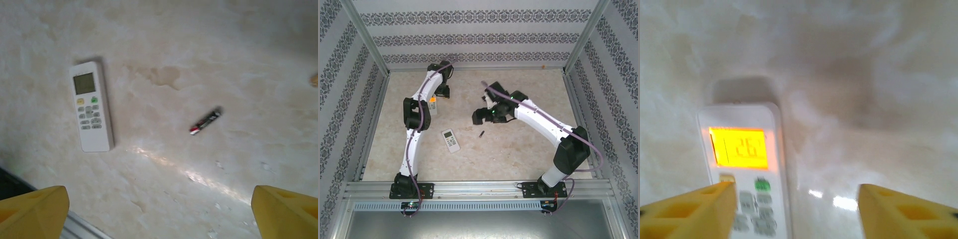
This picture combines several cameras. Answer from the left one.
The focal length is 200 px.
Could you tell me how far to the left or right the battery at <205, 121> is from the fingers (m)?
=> right by 0.056
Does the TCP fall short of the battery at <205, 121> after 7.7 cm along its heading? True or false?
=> true
